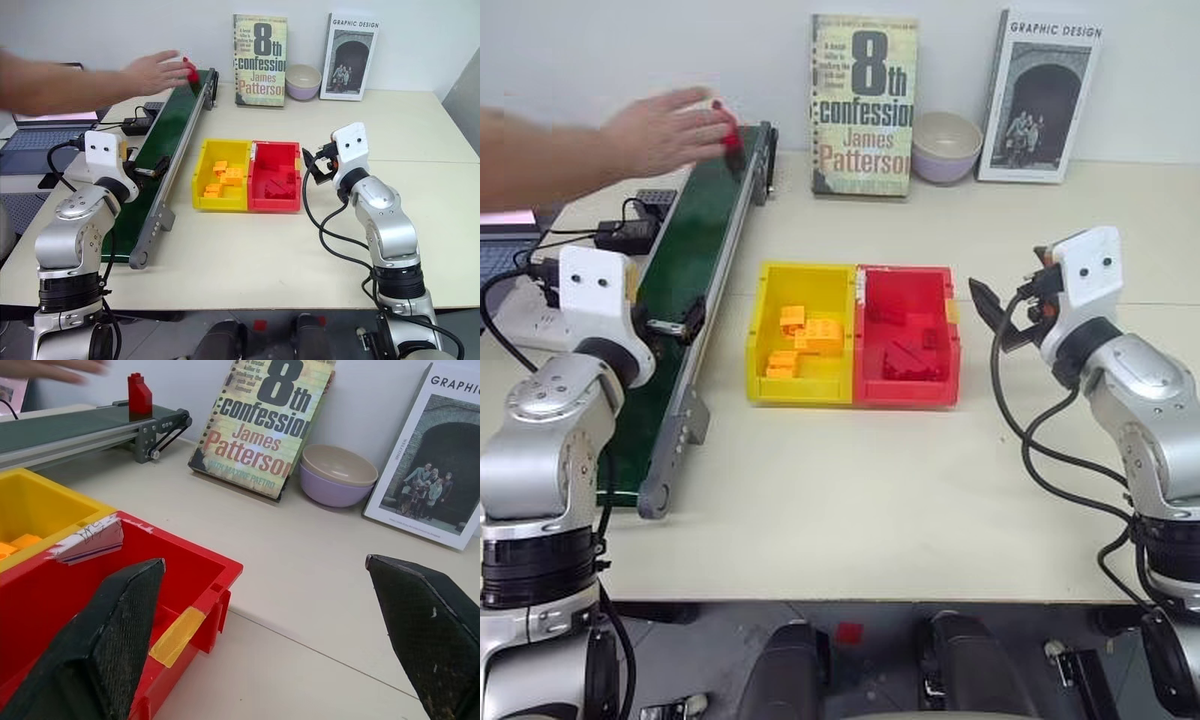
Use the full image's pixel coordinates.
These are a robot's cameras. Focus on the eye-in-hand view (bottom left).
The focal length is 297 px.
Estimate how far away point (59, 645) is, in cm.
5.8
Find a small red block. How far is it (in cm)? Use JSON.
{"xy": [138, 393], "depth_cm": 52.8}
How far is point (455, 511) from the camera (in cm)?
48.1
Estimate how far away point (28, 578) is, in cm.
18.5
